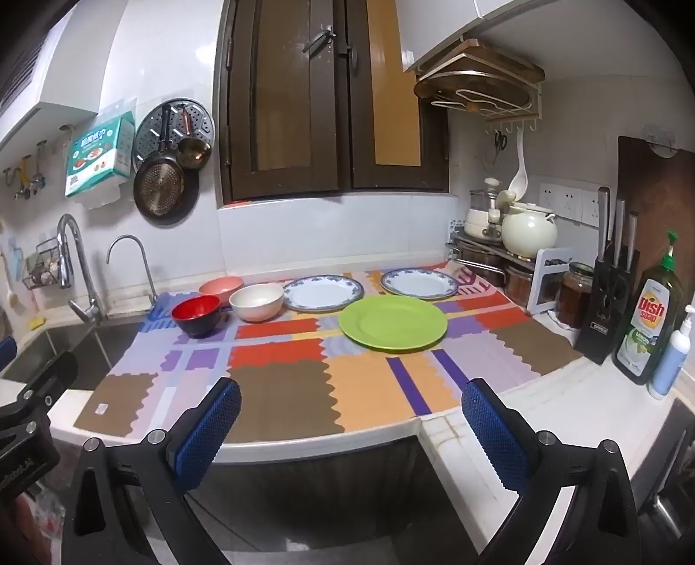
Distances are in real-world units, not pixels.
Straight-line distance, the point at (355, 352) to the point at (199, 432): 41 centimeters.
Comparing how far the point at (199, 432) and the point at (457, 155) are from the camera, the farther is the point at (457, 155).
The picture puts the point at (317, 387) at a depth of 38 centimeters.
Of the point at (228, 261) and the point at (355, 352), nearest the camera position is the point at (355, 352).
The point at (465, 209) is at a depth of 84 centimeters.
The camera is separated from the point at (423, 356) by 44 centimeters.
